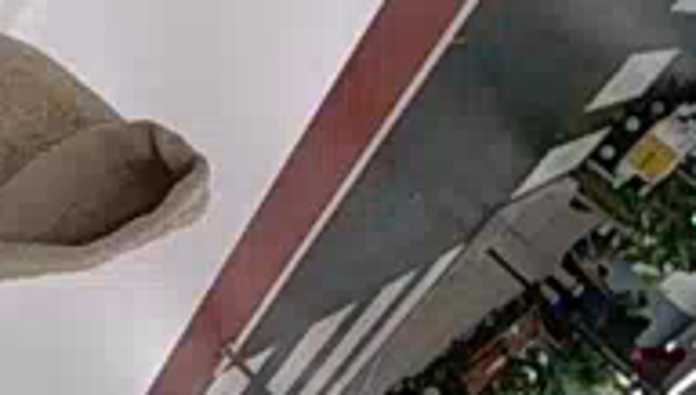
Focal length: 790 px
<question>Guess how far the surface at (324,273) is from the lens. No need to be exact. Don't use digits.</question>
<answer>four hundred thirty-seven centimetres</answer>
<question>Where along the depth axis is the surface at (291,19), counting from the camera? No need to be exact. Don't use digits.</question>
<answer>fifty-three centimetres</answer>
<question>I want to know how far the surface at (212,208) is from the camera. No need to be exact. Don't use digits.</question>
<answer>sixty-three centimetres</answer>
<question>Along the viewing direction, how far away is the surface at (563,63)? No need to be exact. Don't use digits.</question>
<answer>five hundred centimetres</answer>
